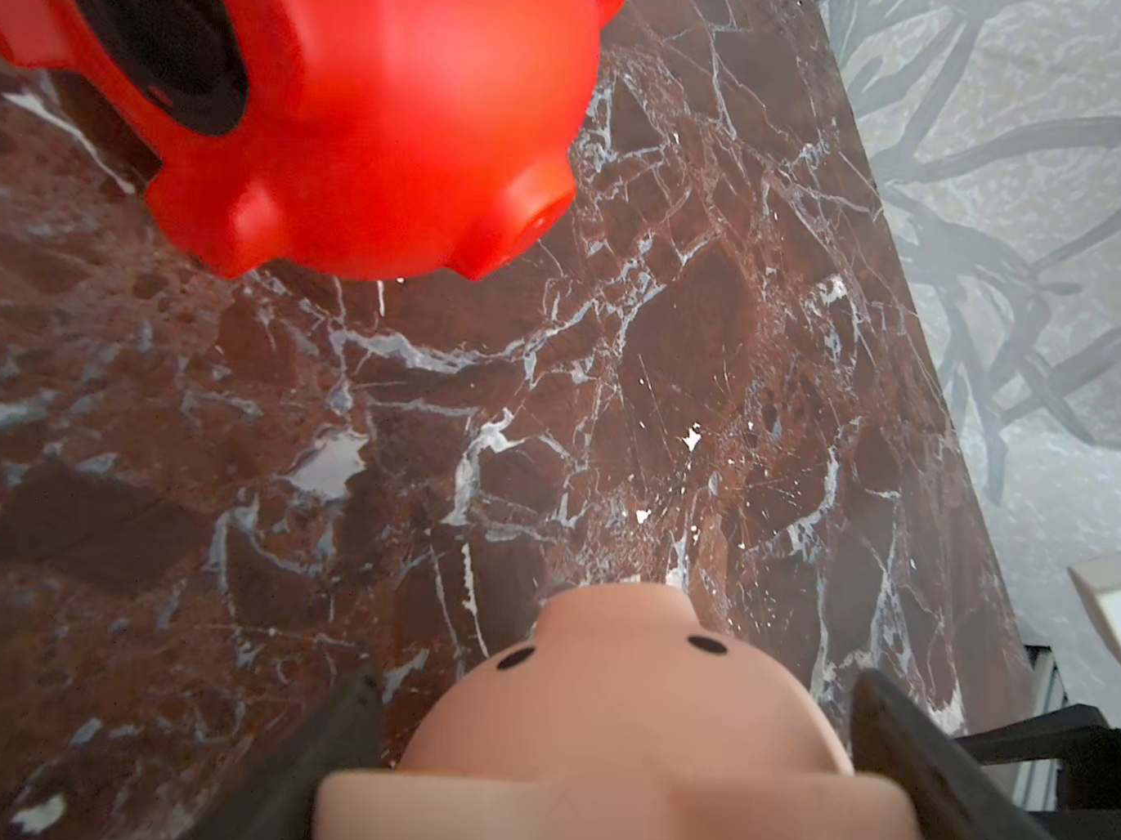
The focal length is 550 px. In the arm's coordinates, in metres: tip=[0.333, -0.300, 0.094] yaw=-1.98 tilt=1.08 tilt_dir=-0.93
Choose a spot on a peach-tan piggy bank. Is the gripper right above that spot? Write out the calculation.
Peach-tan piggy bank: at (630, 751)
Spot straight below the gripper: (613, 700)
Gap right in the picture ≈ -0.009 m (measured parallel to the ground, though from here the point appears right of the landing spot)
Gap up in the picture ≈ -0.005 m
Picture right, in the arm's axes = (cos(yaw), sin(yaw)) = (cos(-1.98), sin(-1.98)) = (-0.398, -0.917)
Picture up, in the arm's axes = (-sin(yaw), cos(yaw)) = (0.917, -0.398)
Move = gap right · picture right + gap up · picture up = -0.009 · (-0.398, -0.917) + (-0.005) · (0.917, -0.398) = (-0.001, 0.010) m
Goal = tip + move = (0.333, -0.300) + (-0.001, 0.010) = (0.332, -0.290) m
Distance to move = √((-0.001)² + 0.010²) = 0.010 m
Lined up (within 0.02 m)? 0.010 < 0.02, so yes
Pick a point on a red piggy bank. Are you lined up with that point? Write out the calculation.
Red piggy bank: at (342, 60)
Spot straight below the gripper: (613, 700)
Gap right in the picture ≈ -0.063 m
Gap up in the picture ≈ 0.086 m
Picture right, in the arm's axes = (cos(yaw), sin(yaw)) = (cos(-1.98), sin(-1.98)) = (-0.398, -0.917)
Picture up, in the arm's axes = (-sin(yaw), cos(yaw)) = (0.917, -0.398)
Move = gap right · picture right + gap up · picture up = -0.063 · (-0.398, -0.917) + 0.086 · (0.917, -0.398) = (0.104, 0.024) m
Goal = tip + move = (0.333, -0.300) + (0.104, 0.024) = (0.437, -0.276) m
Distance to move = √(0.104² + 0.024²) = 0.107 m
Lined up (within 0.02 m)? 0.107 ≥ 0.02, so no
